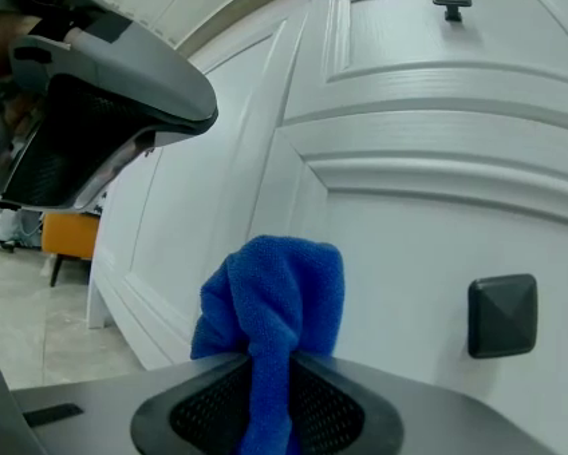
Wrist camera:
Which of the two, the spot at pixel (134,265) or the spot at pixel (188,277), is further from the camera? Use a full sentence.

As for the spot at pixel (134,265) and the spot at pixel (188,277), the farther away is the spot at pixel (134,265).

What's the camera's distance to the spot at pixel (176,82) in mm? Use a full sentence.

Seen from the camera, the spot at pixel (176,82) lies at a depth of 80 mm.

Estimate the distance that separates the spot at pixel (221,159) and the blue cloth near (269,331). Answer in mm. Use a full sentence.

In the real scene, the spot at pixel (221,159) and the blue cloth near (269,331) are separated by 163 mm, point to point.

